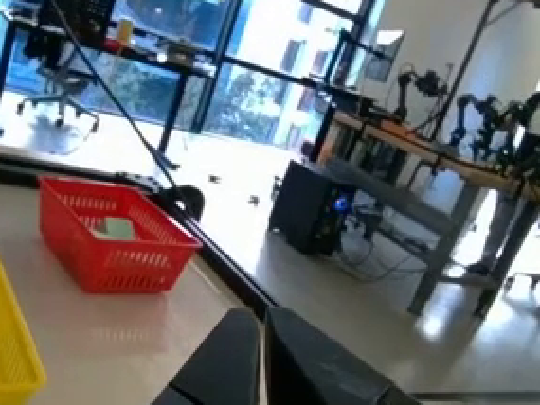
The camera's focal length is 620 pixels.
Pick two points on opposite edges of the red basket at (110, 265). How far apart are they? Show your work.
Physical size: about 13.9 cm
Edges: (42, 235), (188, 235)
Size in the image = 188 - 42 = 146 px
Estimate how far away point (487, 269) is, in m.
3.548
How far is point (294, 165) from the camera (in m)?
3.840
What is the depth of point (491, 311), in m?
3.765
